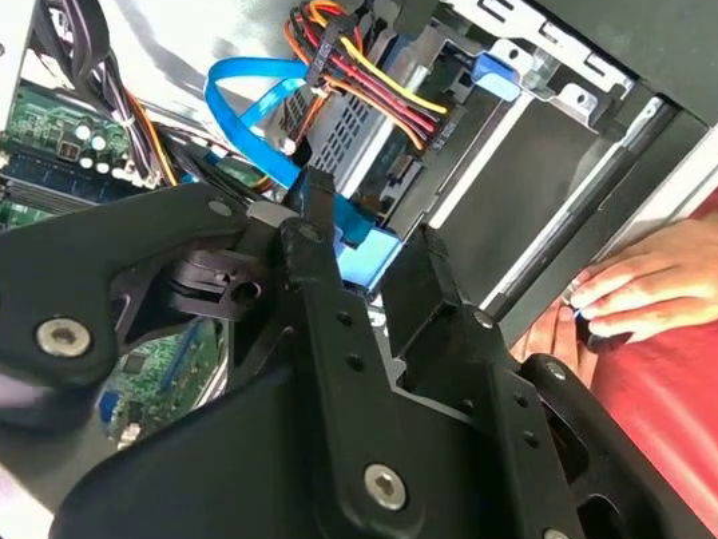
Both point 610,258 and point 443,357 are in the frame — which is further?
point 610,258

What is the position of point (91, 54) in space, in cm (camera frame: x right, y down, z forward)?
(-9.7, -7.8, 18.3)

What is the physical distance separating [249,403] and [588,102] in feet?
0.590

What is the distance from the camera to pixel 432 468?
83 millimetres

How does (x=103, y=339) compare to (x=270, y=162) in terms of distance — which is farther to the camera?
(x=270, y=162)

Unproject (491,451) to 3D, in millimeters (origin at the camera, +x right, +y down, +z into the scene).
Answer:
(21, 29, 87)

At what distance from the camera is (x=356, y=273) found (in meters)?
0.223

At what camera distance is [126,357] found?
0.403 meters

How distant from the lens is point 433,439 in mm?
88

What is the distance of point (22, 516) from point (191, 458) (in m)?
0.021

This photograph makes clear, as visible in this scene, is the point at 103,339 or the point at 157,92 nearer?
the point at 103,339

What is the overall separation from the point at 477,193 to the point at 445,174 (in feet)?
0.295

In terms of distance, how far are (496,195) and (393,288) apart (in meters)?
0.145

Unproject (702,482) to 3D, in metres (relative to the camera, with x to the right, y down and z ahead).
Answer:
(0.387, 0.240, 0.621)

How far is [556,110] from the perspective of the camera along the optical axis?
0.837 ft

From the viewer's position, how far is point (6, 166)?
272 millimetres

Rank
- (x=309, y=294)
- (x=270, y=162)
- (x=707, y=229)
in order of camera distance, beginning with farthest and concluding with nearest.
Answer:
(x=707, y=229) → (x=270, y=162) → (x=309, y=294)

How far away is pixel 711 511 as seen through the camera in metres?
0.607

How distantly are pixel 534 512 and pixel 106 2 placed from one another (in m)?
0.310

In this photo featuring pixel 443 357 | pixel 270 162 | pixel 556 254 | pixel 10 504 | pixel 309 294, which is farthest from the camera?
pixel 556 254

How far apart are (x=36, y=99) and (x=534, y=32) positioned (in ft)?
0.846

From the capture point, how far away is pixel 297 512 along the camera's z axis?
2.59 inches

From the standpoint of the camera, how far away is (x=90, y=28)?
173 millimetres
